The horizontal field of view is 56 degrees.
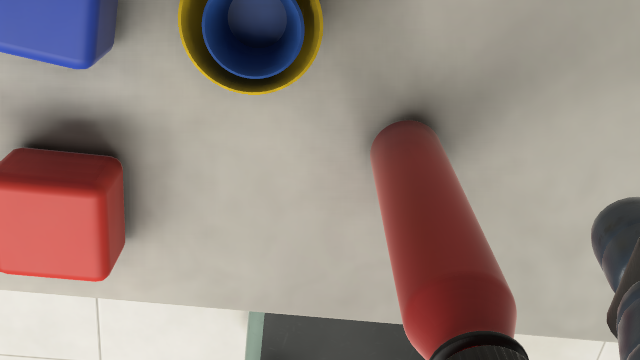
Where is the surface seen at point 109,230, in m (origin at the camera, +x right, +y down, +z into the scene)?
(-0.090, 0.022, 0.257)

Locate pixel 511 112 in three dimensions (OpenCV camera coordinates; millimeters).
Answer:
(84, -30, 263)

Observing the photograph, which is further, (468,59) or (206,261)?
(206,261)

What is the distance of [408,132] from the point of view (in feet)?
0.819

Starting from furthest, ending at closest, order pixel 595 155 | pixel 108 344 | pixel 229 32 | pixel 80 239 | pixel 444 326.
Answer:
pixel 108 344, pixel 595 155, pixel 80 239, pixel 229 32, pixel 444 326

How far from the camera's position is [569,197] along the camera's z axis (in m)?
0.283

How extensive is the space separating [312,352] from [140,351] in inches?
21.35

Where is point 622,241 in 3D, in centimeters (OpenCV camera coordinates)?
(6.0, 1.2, 11.8)

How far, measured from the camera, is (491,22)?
24.6 cm

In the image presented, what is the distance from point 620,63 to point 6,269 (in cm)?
27.6

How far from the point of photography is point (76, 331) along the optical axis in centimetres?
140.6

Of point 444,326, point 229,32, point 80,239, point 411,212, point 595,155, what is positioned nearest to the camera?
point 444,326

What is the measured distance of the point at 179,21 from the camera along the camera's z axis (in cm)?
21.4

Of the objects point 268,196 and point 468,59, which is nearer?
point 468,59

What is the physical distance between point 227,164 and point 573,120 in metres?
0.156

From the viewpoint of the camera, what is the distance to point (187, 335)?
141.5 cm

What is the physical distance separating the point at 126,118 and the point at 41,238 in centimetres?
6.2

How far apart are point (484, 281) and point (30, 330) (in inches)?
58.01

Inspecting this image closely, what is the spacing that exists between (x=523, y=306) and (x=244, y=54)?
19.6 centimetres

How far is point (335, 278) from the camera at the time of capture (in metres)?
0.303

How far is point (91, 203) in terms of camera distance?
0.800 feet

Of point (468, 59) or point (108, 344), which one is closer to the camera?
point (468, 59)

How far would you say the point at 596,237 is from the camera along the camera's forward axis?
0.128m
